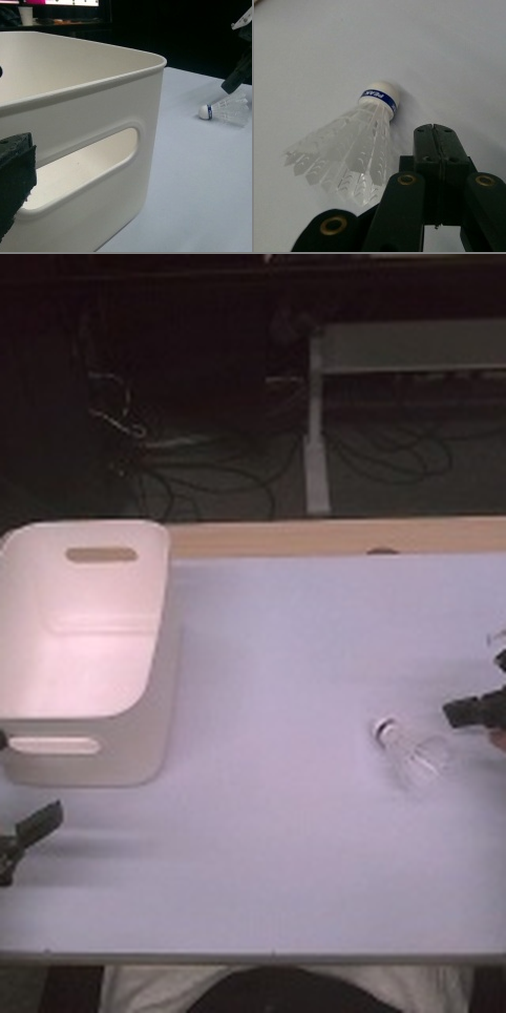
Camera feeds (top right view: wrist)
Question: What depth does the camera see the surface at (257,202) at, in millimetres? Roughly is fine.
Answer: about 180 mm

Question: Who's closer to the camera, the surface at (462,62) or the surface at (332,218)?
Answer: the surface at (332,218)

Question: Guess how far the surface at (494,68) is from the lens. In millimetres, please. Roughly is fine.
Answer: about 147 mm

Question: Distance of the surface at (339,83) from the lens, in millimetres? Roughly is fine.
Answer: about 194 mm

